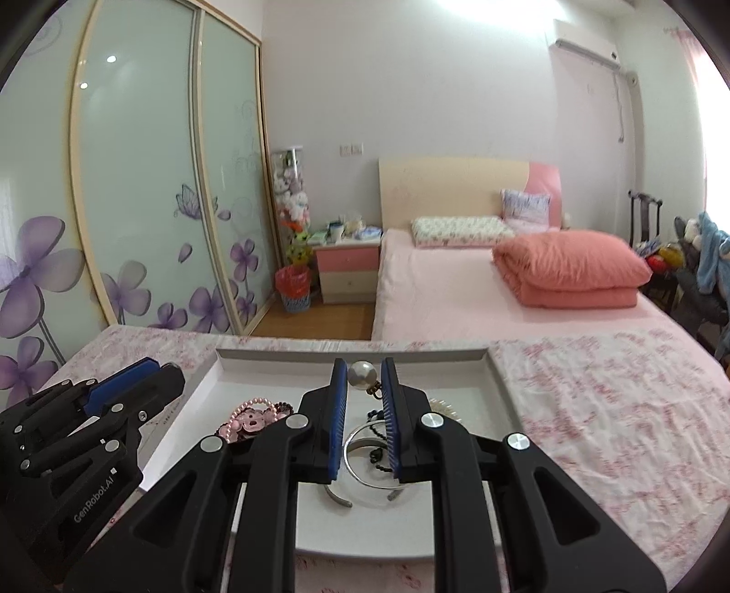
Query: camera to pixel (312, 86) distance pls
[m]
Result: Pixel (312, 86) sits about 1.715 m away.
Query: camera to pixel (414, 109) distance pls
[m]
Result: Pixel (414, 109) sits about 1.747 m away.
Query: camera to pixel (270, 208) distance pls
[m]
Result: Pixel (270, 208) sits about 2.108 m away.
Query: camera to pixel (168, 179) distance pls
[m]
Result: Pixel (168, 179) sits about 1.026 m away.
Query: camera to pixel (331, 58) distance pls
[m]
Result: Pixel (331, 58) sits about 1.594 m away.
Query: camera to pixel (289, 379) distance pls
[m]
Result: Pixel (289, 379) sits about 0.306 m away.
